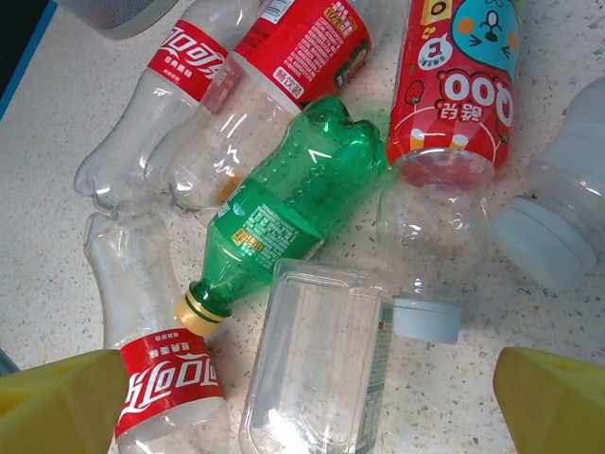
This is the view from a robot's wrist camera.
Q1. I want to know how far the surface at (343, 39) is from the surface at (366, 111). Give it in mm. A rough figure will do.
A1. 51 mm

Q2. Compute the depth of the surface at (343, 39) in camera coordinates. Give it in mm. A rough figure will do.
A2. 223 mm

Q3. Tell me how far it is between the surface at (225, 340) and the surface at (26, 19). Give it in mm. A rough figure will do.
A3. 691 mm

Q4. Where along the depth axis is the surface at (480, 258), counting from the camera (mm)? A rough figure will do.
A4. 180 mm

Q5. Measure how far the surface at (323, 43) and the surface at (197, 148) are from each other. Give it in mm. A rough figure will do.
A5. 102 mm

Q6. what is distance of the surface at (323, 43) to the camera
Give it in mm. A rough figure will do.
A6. 220 mm

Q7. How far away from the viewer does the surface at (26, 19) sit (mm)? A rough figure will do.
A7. 614 mm

